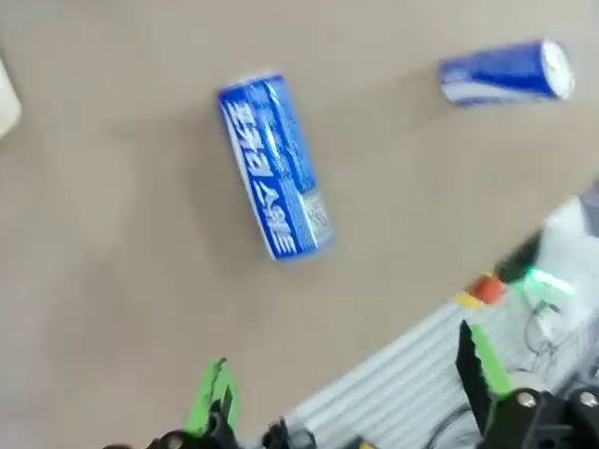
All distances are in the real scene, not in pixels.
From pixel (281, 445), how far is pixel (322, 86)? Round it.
46 centimeters
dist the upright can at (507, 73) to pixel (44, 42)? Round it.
37 centimeters
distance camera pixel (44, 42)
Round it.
25 centimeters
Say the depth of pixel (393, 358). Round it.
58 centimeters
